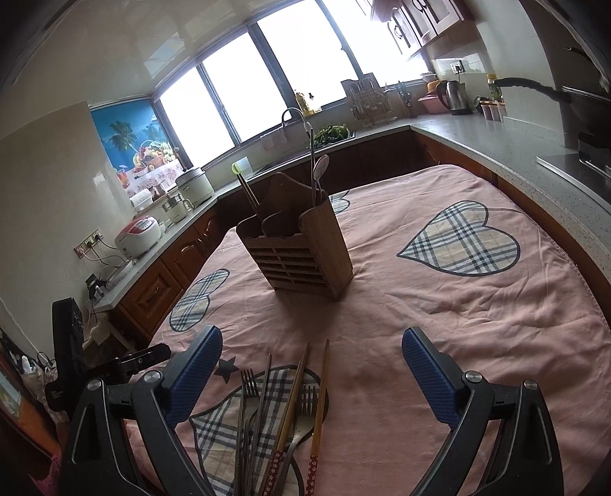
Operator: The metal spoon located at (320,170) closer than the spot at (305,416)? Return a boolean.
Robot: false
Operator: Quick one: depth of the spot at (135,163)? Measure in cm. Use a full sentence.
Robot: In this image, the depth of the spot at (135,163) is roughly 160.6 centimetres.
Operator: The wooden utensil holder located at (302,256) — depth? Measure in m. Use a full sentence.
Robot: Relative to the camera, the wooden utensil holder located at (302,256) sits at a depth of 0.318 metres.
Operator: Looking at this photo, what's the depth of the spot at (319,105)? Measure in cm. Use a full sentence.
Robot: From where the picture was taken, the spot at (319,105) is about 171.2 centimetres away.
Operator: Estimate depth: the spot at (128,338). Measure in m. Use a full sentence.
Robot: In this image, the depth of the spot at (128,338) is roughly 0.943 metres.
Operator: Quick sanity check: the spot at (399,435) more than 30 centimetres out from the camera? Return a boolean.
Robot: false
